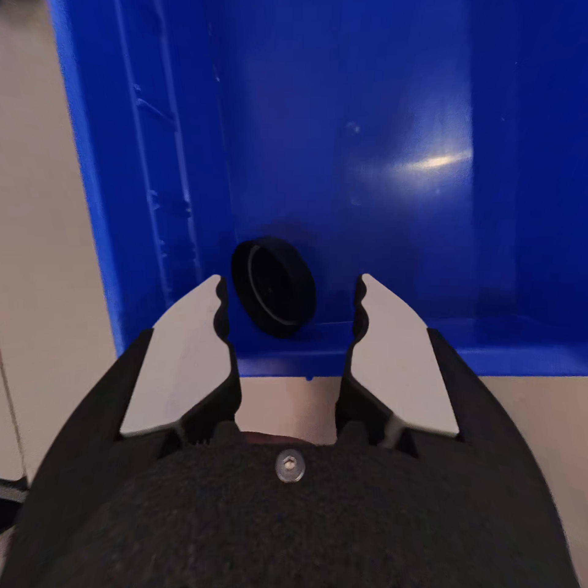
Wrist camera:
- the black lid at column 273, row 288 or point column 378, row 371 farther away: The black lid at column 273, row 288.
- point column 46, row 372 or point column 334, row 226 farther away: Point column 46, row 372.
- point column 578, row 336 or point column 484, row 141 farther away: Point column 484, row 141.
